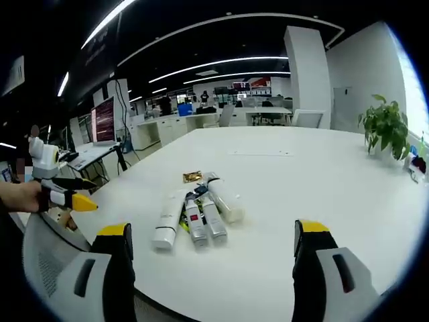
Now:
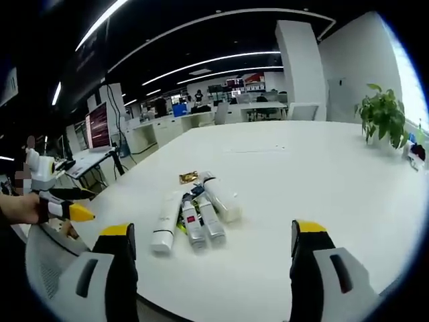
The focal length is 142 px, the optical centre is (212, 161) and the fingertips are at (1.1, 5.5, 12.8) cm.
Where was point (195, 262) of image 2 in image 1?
[196, 260]
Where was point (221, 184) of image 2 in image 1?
[225, 185]
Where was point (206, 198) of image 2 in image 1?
[209, 198]
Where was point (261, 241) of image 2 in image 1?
[262, 242]
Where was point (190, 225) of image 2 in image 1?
[193, 224]
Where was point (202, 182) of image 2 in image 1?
[206, 182]
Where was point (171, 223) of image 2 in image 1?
[174, 220]
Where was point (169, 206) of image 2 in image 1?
[172, 203]
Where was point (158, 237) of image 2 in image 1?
[160, 233]
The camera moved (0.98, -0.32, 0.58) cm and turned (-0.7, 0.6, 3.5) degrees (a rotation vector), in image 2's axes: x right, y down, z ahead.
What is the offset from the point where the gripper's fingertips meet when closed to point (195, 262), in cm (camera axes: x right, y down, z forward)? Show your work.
In image 1: (196, 260)
Lens distortion: too large to triangulate
Depth by eye ≈ 19.9 cm
Right of the camera ≈ -3.0 cm
Down from the camera ≈ 17.5 cm
From the fingertips = (right, down, depth) − fingertips = (-3.0, 17.5, 19.9) − (1.1, 5.5, 12.8) = (-4.1, 12.0, 7.1) cm
Is that point where the fingertips would close? no
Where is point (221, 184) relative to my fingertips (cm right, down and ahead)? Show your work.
In image 1: (225, 185)
Lens distortion: small
With the camera's turn undone = (225, 185) rotated by (0.7, -0.6, -3.5) degrees = (225, 182)
Shift in x = 225 − 221 = 4 px, too small to triangulate
Depth by eye ≈ 33.1 cm
Right of the camera = (x − centre x) × depth ÷ focal length = (221 − 212) × 33.1 ÷ 142 = 2.1 cm
Down from the camera = (y − centre y) × depth ÷ focal length = (184 − 161) × 33.1 ÷ 142 = 5.4 cm
From the fingertips = (right, down, depth) − fingertips = (2.1, 5.4, 33.1) − (1.1, 5.5, 12.8) = (1.0, -0.1, 20.3) cm
Is that point where the fingertips would close? no
